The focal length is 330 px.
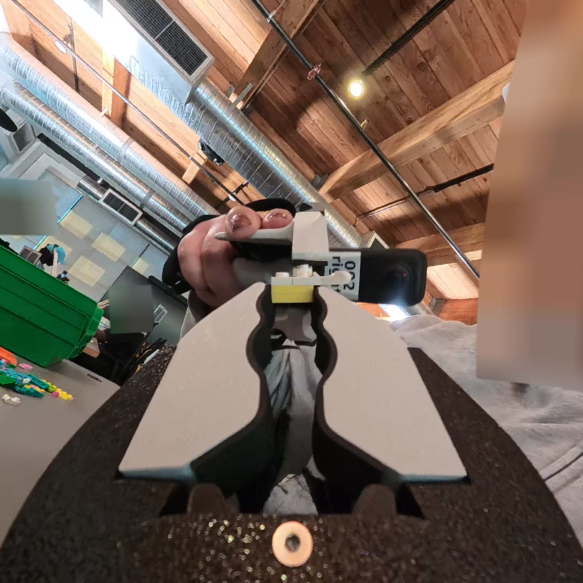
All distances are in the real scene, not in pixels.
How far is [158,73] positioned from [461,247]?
10.010ft

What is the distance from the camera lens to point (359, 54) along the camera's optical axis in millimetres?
2671

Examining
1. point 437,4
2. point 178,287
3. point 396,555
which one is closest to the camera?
point 396,555

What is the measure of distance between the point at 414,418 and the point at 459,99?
3.043 m

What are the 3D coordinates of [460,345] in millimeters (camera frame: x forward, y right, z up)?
(327, 168, -57)

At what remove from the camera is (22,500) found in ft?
0.582

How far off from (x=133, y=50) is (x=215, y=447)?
3.267 meters

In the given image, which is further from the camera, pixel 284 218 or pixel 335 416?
pixel 284 218

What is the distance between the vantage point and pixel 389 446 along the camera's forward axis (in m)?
0.066

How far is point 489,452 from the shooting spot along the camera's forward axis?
65mm

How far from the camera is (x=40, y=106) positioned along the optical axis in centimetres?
470.5

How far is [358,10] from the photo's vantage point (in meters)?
2.454

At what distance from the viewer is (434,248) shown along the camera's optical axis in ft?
11.875

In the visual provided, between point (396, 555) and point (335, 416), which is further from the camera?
point (335, 416)

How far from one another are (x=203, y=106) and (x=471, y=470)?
3163mm

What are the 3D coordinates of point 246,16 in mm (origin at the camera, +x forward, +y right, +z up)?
(2871, -357, 2206)

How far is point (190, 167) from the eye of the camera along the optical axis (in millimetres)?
4754

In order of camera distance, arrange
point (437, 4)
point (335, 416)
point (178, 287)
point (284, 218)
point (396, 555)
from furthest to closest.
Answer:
point (437, 4), point (178, 287), point (284, 218), point (335, 416), point (396, 555)

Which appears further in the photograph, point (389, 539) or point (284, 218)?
point (284, 218)

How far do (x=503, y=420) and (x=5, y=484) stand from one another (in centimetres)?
32.9

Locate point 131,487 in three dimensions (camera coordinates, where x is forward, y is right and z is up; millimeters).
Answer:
(58, -29, -36)

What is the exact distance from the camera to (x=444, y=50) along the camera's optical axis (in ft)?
7.907

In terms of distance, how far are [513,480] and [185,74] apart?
119.06 inches
